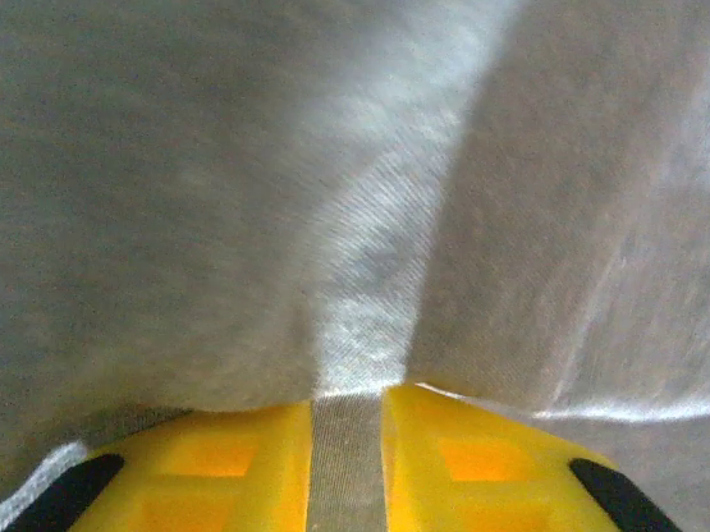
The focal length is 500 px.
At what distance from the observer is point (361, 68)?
0.070 metres

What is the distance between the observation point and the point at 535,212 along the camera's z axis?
0.308 ft

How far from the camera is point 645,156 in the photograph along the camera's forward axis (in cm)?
10.0

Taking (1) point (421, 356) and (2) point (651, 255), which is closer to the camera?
(1) point (421, 356)

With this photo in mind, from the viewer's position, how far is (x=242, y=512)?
56 mm

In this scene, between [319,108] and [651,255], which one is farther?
[651,255]

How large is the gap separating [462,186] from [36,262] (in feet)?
0.208

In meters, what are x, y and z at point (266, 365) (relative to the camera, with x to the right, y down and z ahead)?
(-0.014, 0.015, 0.077)

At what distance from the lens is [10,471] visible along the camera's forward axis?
0.208 feet

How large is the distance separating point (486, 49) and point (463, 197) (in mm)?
24

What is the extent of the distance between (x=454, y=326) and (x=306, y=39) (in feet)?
0.180

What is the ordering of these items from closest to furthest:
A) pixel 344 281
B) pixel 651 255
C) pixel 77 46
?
pixel 77 46 < pixel 344 281 < pixel 651 255

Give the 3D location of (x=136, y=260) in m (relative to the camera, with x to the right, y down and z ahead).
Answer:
(-0.029, -0.001, 0.065)

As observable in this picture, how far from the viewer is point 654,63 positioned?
9.2cm

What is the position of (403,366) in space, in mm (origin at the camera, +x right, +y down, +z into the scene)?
(9, 18, 89)

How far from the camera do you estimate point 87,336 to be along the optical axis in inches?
2.54

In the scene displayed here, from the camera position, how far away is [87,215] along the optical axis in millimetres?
62

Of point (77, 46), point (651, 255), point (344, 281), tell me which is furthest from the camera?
point (651, 255)

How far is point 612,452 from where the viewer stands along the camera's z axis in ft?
0.427

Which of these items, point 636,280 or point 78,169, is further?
point 636,280

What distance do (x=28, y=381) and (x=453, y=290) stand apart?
2.59 inches

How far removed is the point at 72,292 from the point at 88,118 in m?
0.022

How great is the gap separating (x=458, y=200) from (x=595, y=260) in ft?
0.128
